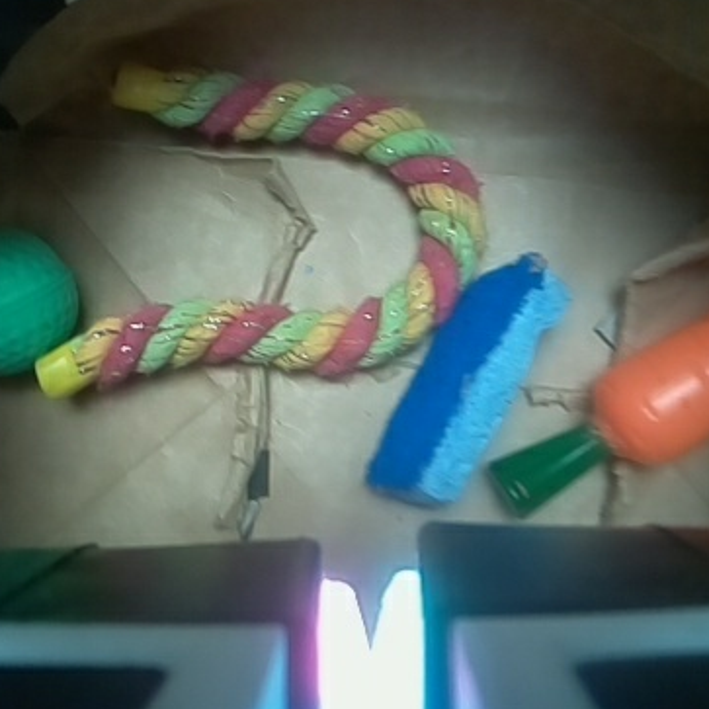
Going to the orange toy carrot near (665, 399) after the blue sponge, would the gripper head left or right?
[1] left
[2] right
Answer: [2]
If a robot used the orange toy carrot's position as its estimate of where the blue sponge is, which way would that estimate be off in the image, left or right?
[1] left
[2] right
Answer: [2]
